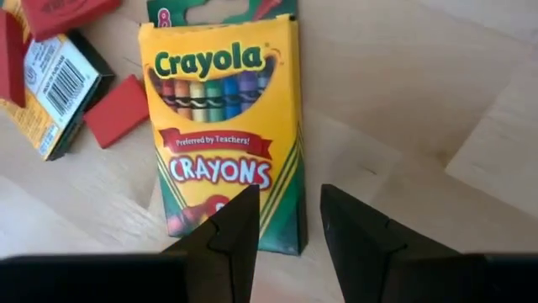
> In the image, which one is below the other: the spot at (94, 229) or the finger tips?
The spot at (94, 229).
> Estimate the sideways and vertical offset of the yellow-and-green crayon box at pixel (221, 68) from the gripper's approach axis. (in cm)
2.8cm to the left and 4.8cm up.
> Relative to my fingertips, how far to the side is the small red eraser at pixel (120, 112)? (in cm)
8.5cm to the left.
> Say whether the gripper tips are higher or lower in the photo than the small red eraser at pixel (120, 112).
Lower.
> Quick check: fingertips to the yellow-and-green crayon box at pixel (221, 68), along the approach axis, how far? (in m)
0.013m.
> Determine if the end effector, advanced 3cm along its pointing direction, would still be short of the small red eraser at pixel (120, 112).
Yes.
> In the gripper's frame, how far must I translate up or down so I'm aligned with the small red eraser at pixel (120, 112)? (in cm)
2.5cm up.
